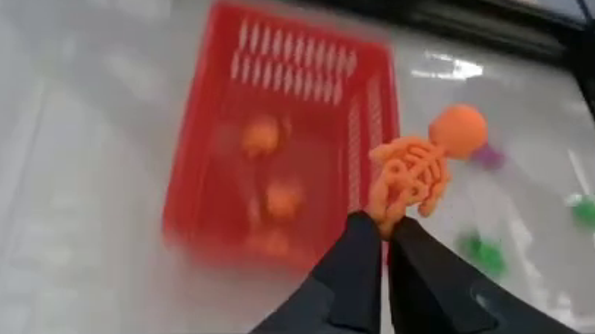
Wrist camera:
> what is distance of the red basket located at 277,123 to the camera
Measure in centimetres. Roughly is fine.
Somewhere near 31 centimeters.
> what is distance of pixel 457,175 to the camera
Measure in centimetres. Roughly is fine.
Somewhere near 35 centimeters.
> what is distance of pixel 78,147 to the camera
Measure in centimetres. Roughly is fine.
Somewhere near 27 centimeters.
